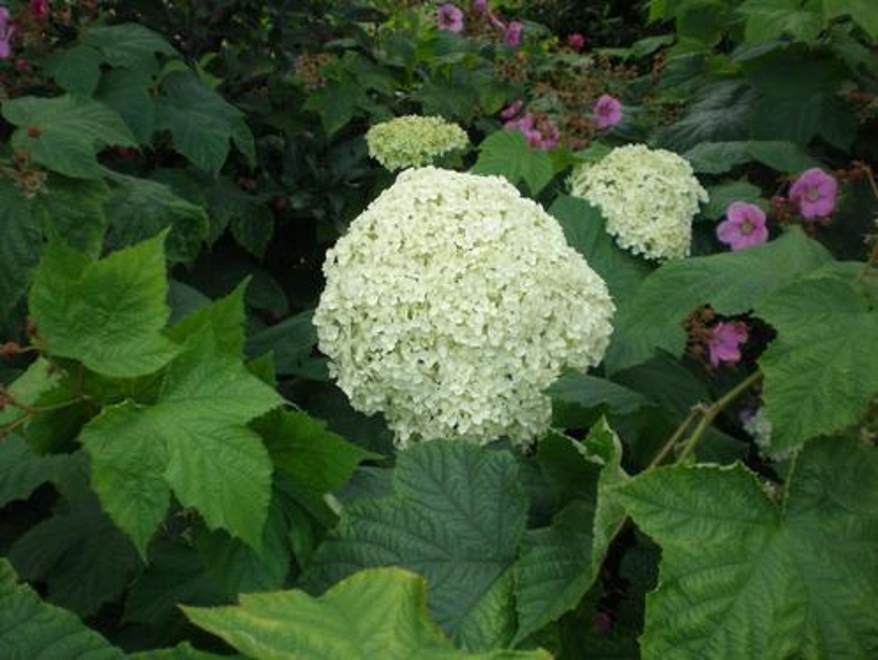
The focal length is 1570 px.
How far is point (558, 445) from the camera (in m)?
1.010
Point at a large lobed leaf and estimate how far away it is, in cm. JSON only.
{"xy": [706, 288], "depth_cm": 113.3}
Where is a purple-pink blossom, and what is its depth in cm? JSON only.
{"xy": [536, 131], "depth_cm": 156.7}
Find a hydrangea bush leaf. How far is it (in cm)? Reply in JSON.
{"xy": [187, 449], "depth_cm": 90.9}
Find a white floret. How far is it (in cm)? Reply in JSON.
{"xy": [459, 309], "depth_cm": 113.3}
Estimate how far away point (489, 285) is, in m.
1.147
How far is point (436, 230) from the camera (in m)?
1.178
